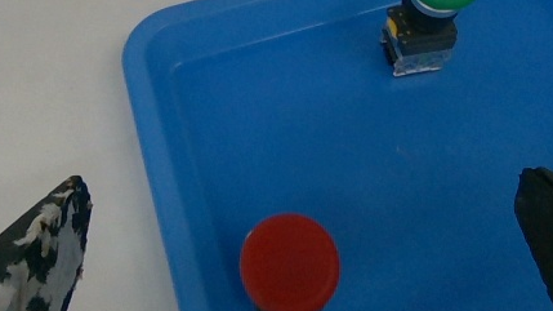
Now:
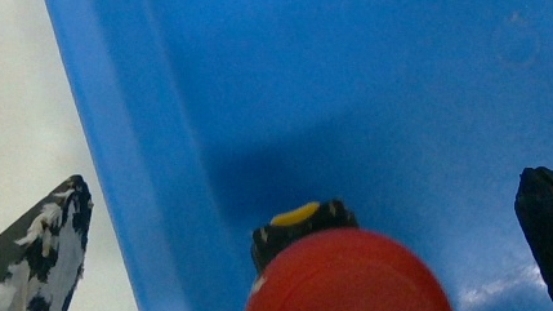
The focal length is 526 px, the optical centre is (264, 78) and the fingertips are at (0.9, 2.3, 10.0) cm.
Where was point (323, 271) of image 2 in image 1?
[282, 228]
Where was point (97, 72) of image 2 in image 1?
[161, 159]
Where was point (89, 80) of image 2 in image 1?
[156, 163]
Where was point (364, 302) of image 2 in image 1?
[298, 245]
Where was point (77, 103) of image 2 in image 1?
[150, 176]
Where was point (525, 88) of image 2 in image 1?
[406, 189]
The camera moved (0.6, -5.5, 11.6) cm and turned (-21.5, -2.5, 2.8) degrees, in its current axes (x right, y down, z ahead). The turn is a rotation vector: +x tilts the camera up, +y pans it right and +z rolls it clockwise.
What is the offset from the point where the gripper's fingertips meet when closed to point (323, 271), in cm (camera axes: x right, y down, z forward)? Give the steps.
Match in image 1: (282, 228)
Lens distortion: small
Corrected for the turn = (282, 228) rotated by (21.5, 2.5, -2.8) degrees = (307, 25)
Shift in y = 25 - 271 = -246 px
Pixels from centre = 25 - 78 = -53 px
Depth = (focal length · move down - pixels from centre · move ahead) / shift = (526 · (-5.5) - (-53) · 11.6) / (-246) = (-2893 - (-614.8)) / (-246) = -2278.2 / (-246) = 9.3 cm
Right of the camera = (x - centre x) · depth / focal length = (323 - 264) · 9.3 / 526 = 1.0 cm
Down from the camera = (y - centre y) · depth / focal length = (271 - 78) · 9.3 / 526 = 3.4 cm
From the fingertips = (right, down, depth) - fingertips = (1.0, 3.4, 9.3) - (0.9, 2.3, 10.0) = (0.1, 1.1, -0.7) cm
Would the fingertips close on that exact spot? yes
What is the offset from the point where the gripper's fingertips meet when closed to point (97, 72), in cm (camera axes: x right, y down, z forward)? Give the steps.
Match in image 1: (161, 159)
Lens distortion: small
Corrected for the turn = (161, 159) rotated by (21.5, 2.5, -2.8) degrees = (183, -36)
Shift in y = -36 - 72 = -108 px
Pixels from centre = -36 - 78 = -114 px
Depth = (focal length · move down - pixels from centre · move ahead) / shift = (526 · (-5.5) - (-114) · 11.6) / (-108) = (-2893 - (-1322.4)) / (-108) = -1570.6 / (-108) = 14.5 cm
Right of the camera = (x - centre x) · depth / focal length = (97 - 264) · 14.5 / 526 = -4.6 cm
Down from the camera = (y - centre y) · depth / focal length = (72 - 78) · 14.5 / 526 = -0.2 cm
From the fingertips = (right, down, depth) - fingertips = (-4.6, -0.2, 14.5) - (0.9, 2.3, 10.0) = (-5.5, -2.5, 4.5) cm
Would the fingertips close on that exact spot? no
